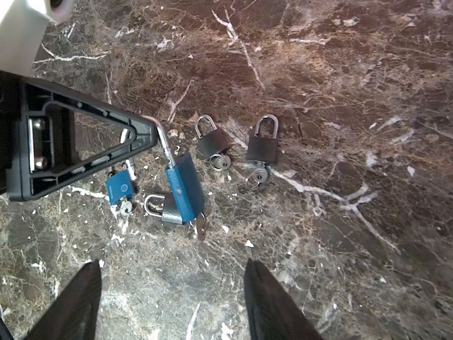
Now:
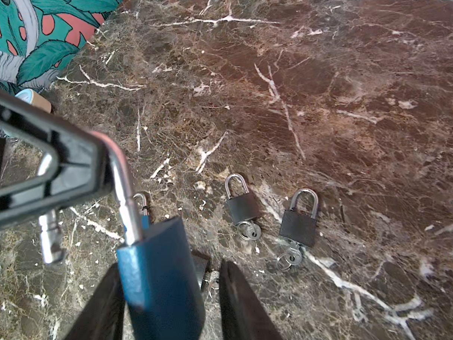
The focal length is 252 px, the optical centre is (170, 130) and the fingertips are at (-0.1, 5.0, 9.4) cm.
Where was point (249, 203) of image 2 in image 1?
[218, 138]
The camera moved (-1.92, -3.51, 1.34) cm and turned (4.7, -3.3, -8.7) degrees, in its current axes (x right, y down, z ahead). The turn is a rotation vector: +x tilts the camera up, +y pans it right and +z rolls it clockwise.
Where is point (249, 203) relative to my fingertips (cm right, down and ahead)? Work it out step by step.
Match in image 1: (218, 138)
Lens distortion: small, but non-square pixels can throw off triangulation
Estimated depth ≈ 29.5 cm
Right of the camera ≈ 9.3 cm
Down from the camera ≈ 7.9 cm
From the fingertips = (right, down, depth) - fingertips = (9.3, 7.9, 29.5) - (-0.1, 5.0, 9.4) = (9.4, 2.9, 20.1) cm
Would closing now pinch that exact spot? no
